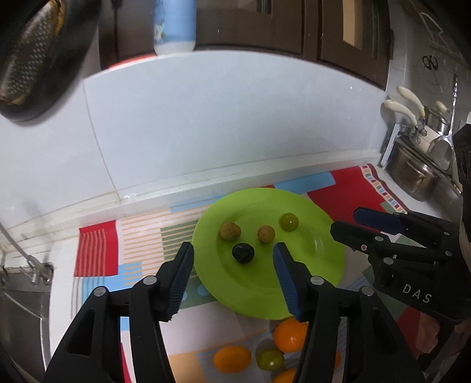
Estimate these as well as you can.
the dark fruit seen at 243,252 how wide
2.9cm.
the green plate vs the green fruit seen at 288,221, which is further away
The green fruit.
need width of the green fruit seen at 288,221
2.9cm.
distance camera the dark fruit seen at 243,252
22.0cm.
